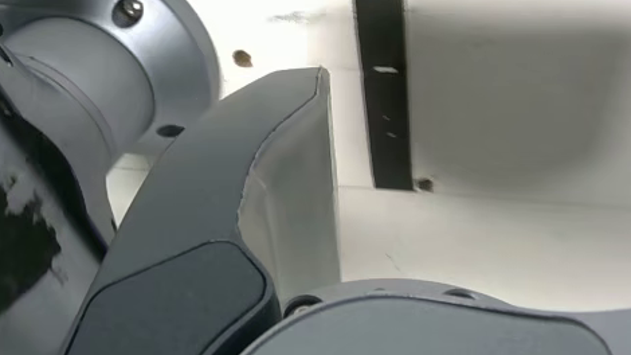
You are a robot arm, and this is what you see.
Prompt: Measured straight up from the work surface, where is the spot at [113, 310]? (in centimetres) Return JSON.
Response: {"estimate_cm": 15.5}

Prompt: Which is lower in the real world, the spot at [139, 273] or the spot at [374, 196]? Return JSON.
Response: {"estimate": "spot at [374, 196]"}

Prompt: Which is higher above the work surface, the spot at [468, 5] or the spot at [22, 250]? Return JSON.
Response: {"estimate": "spot at [22, 250]"}

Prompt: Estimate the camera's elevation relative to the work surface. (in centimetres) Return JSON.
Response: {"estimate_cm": 18.6}

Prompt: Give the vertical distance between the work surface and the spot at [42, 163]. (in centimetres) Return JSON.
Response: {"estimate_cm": 8.5}

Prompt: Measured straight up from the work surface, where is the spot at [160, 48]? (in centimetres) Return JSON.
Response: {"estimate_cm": 1.7}

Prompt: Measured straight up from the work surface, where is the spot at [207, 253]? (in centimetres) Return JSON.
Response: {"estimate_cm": 14.5}

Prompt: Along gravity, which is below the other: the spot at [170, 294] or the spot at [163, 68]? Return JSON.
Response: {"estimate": "spot at [163, 68]"}

